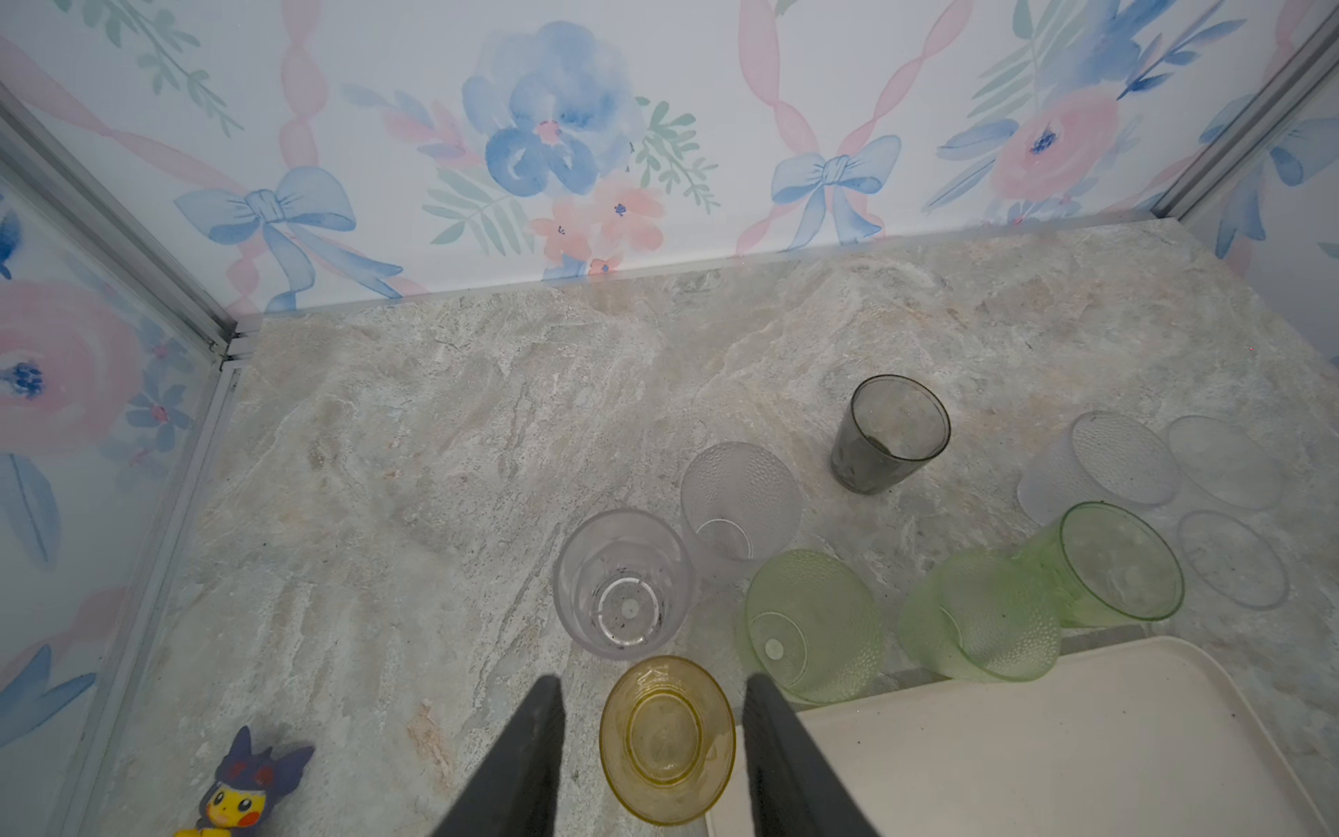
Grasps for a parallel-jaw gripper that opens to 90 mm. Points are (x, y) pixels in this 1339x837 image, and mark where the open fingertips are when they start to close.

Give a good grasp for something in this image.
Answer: [[551, 612], [690, 633]]

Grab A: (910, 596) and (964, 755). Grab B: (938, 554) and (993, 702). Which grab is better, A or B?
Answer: B

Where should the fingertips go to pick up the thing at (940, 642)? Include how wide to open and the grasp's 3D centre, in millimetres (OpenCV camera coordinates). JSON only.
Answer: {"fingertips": [[925, 556], [1004, 700]], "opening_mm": 90, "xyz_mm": [206, 125, 320]}

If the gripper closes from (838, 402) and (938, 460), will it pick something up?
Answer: Yes

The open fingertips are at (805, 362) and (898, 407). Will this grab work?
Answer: No

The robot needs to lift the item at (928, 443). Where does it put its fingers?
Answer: [[836, 402], [934, 474]]

